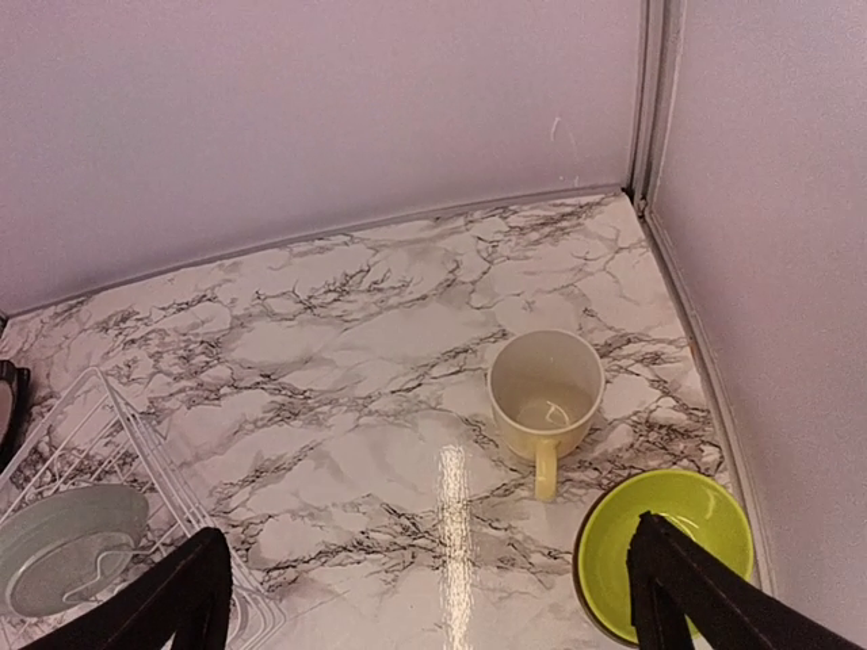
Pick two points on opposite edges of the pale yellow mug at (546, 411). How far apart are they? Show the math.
Physical size ≈ 7.5 cm
Opposite edges: (488, 382), (586, 431)
Size in the image = √((586 - 488)² + (431 - 382)²) = 110 px
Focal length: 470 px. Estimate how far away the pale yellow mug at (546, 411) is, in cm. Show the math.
Depth = focal length × physical size / size in the image = 470 × 7.5 / 110 = 32.0 cm
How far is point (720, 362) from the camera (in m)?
0.411
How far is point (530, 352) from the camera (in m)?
0.336
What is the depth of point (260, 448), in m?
0.429
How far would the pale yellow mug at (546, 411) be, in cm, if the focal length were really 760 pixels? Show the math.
Depth = focal length × physical size / size in the image = 760 × 7.5 / 110 = 51.8 cm
